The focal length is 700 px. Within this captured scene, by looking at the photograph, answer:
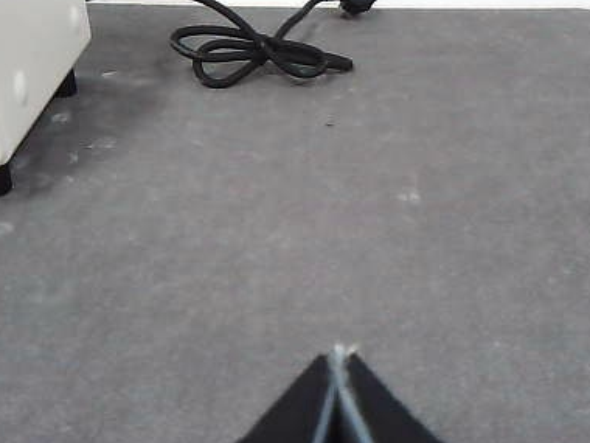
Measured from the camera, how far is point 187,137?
1.564 feet

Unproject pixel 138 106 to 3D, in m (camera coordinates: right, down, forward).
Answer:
(-0.112, -0.083, 0.518)

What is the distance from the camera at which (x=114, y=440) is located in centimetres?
26.3

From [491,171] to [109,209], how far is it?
0.233 m

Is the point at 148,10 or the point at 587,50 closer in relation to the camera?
the point at 587,50

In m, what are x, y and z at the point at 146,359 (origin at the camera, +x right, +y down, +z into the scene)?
(-0.062, 0.058, 0.298)

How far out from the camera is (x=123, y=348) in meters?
0.304

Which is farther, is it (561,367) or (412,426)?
(561,367)

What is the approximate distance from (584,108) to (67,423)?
430 millimetres

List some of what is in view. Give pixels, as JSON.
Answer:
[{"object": "coiled black cord", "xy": [258, 52]}]

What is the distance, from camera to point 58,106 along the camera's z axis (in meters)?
0.512

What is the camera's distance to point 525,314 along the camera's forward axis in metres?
0.323

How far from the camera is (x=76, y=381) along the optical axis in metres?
0.288

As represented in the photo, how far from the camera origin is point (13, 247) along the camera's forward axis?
14.42 inches

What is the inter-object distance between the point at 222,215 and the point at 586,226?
20.5 centimetres

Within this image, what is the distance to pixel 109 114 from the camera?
50.4 centimetres

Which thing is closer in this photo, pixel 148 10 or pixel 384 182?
pixel 384 182

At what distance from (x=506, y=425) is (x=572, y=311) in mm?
83
